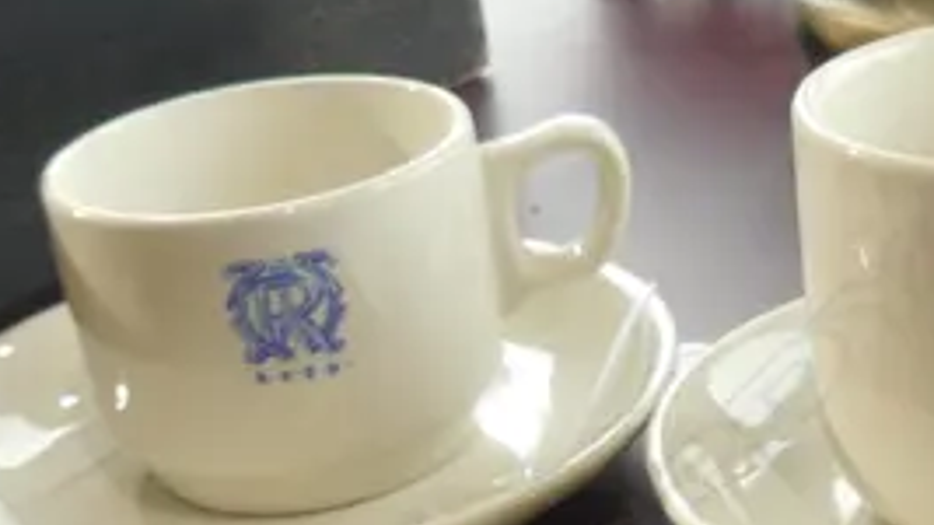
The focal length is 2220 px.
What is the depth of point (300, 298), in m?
0.40
